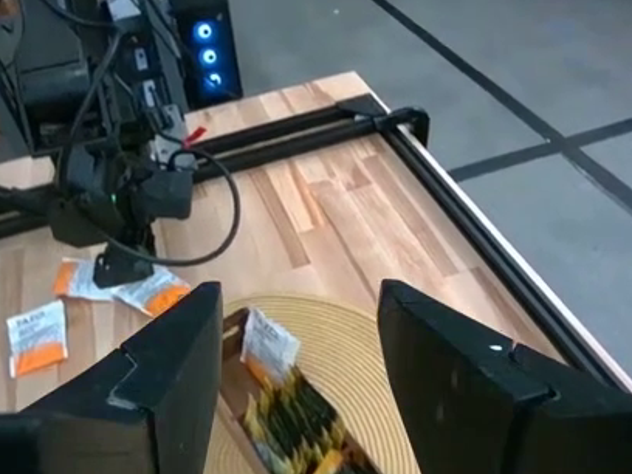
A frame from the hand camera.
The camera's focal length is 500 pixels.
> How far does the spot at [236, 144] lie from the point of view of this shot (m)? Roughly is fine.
around 0.76 m
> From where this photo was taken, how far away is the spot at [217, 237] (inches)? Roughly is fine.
around 25 in
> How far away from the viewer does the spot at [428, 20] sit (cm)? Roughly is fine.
around 290 cm
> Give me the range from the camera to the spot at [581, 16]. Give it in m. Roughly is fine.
around 2.81 m
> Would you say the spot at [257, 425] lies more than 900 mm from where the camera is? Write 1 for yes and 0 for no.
0
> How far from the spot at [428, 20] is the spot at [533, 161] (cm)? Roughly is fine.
around 131 cm
